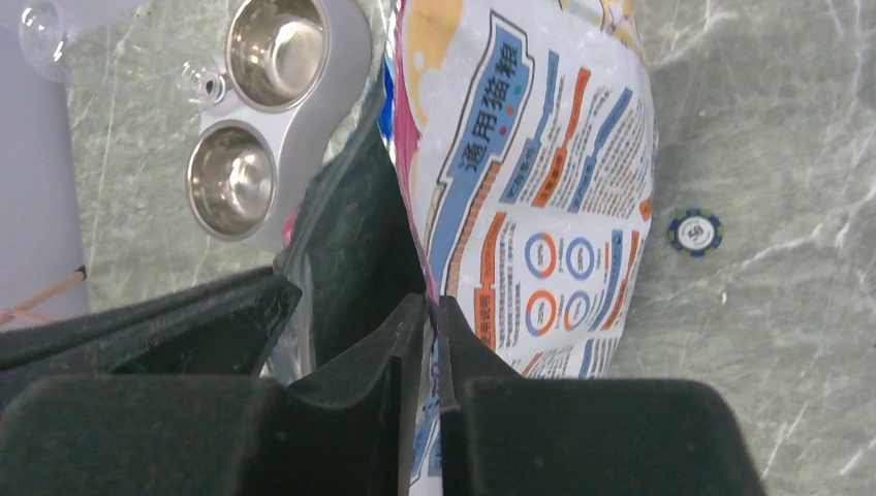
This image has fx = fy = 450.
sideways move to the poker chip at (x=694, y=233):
right: 21.3 centimetres
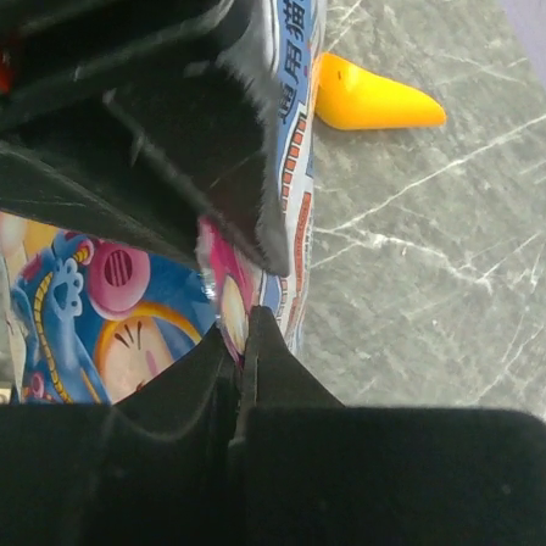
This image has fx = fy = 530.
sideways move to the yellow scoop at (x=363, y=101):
right: 7.9 centimetres
